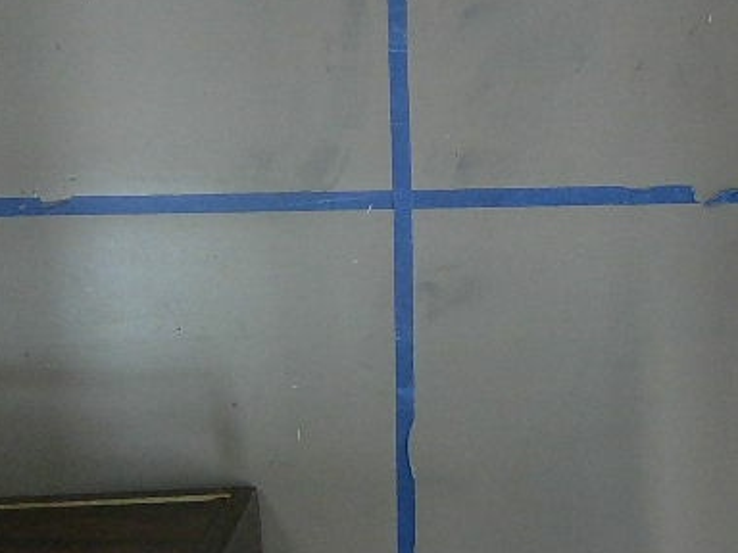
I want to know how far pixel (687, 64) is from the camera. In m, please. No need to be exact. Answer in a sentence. Pixel (687, 64) sits 0.45 m from the camera.
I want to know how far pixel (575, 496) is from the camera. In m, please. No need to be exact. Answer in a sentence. Pixel (575, 496) sits 0.48 m from the camera.
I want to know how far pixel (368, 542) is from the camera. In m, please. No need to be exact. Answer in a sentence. Pixel (368, 542) sits 0.49 m from the camera.
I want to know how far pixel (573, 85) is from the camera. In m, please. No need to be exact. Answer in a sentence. Pixel (573, 85) sits 0.46 m from the camera.
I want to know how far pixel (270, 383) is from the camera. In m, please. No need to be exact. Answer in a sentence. Pixel (270, 383) sits 0.48 m from the camera.
